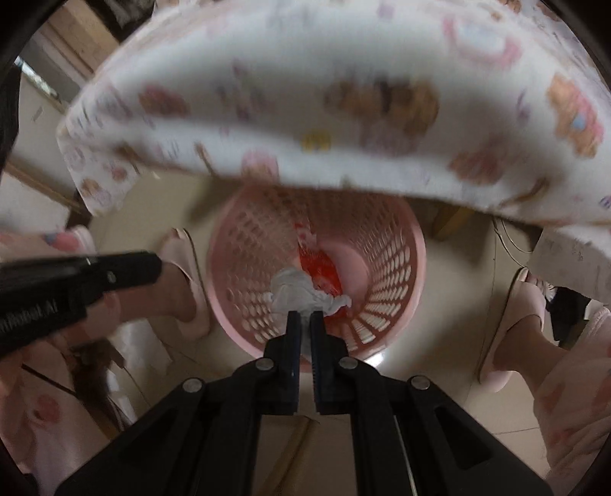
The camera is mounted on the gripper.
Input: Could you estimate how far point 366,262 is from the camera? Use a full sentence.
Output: The camera is separated from point 366,262 by 0.431 m.
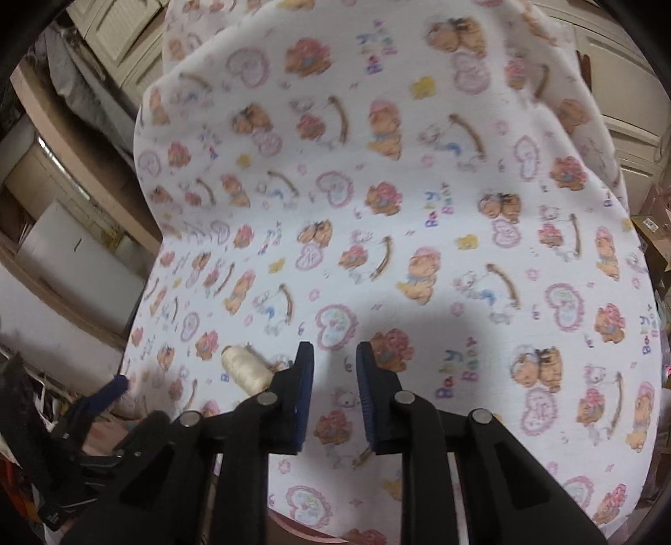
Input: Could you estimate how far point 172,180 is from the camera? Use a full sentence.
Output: The camera is separated from point 172,180 by 0.233 m.
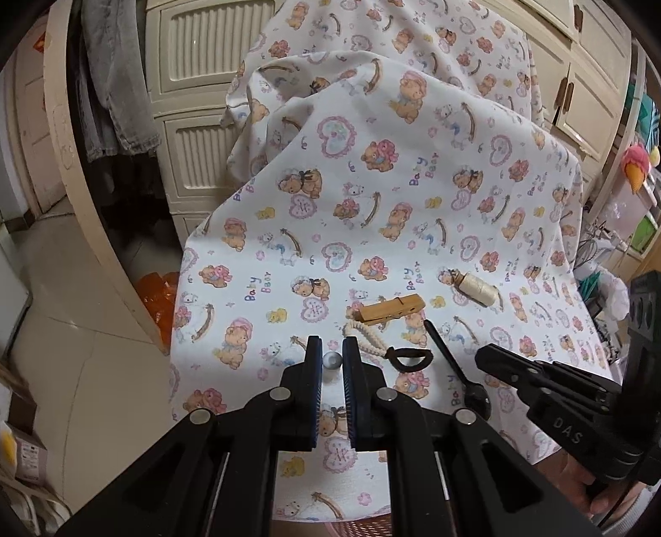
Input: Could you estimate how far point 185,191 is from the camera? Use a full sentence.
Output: The camera is separated from point 185,191 by 0.505 m.
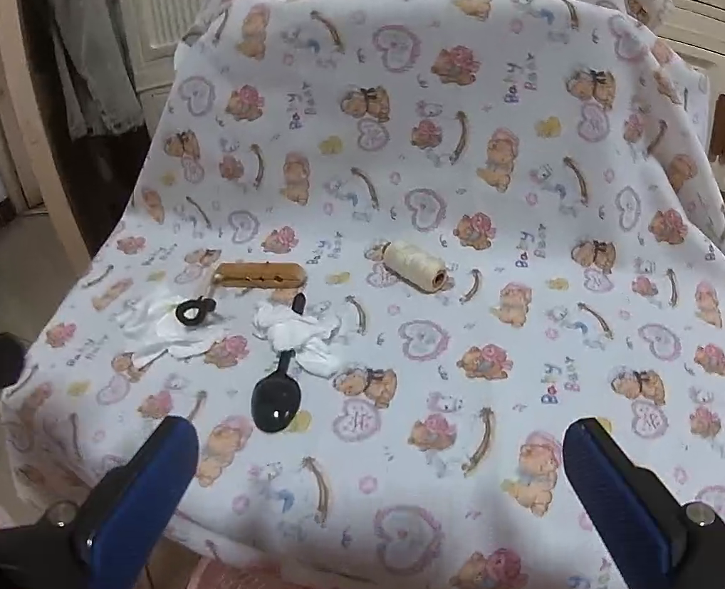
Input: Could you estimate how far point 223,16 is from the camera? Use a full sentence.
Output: The camera is separated from point 223,16 by 0.291 m.
